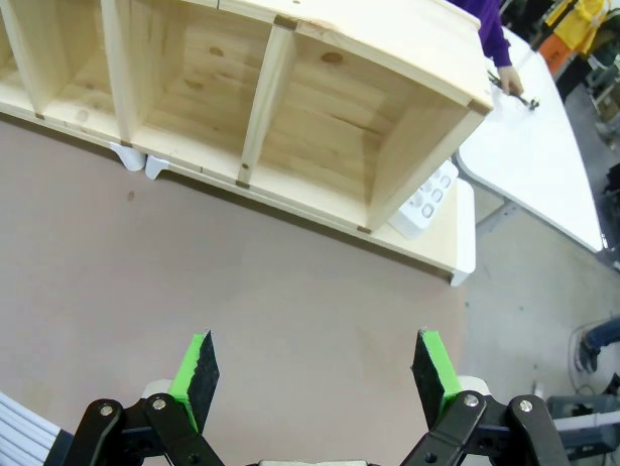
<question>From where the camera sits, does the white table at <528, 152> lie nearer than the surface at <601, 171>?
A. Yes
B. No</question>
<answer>A</answer>
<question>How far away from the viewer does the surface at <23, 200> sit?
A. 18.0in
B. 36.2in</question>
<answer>A</answer>
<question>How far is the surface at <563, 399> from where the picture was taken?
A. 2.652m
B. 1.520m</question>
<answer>B</answer>
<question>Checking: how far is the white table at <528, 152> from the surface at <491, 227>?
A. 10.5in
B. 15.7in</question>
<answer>A</answer>
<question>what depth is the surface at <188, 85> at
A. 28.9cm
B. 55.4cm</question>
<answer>B</answer>
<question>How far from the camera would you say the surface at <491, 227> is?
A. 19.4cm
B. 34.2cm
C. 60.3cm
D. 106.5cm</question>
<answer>D</answer>
